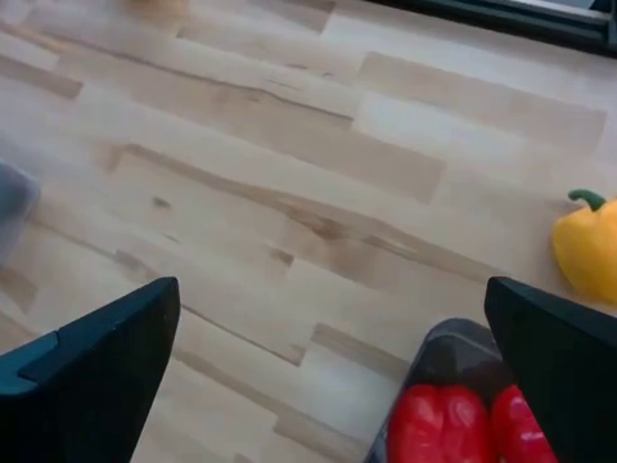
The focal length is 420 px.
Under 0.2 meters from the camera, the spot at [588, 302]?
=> Nope
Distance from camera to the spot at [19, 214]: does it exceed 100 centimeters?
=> Nope
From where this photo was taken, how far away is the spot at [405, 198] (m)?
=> 0.383 meters.
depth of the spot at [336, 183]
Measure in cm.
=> Roughly 39.9 centimeters from the viewpoint.
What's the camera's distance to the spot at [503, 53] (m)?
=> I'd estimate 0.394 meters.
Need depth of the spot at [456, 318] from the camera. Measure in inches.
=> Depth: 13.9 inches.
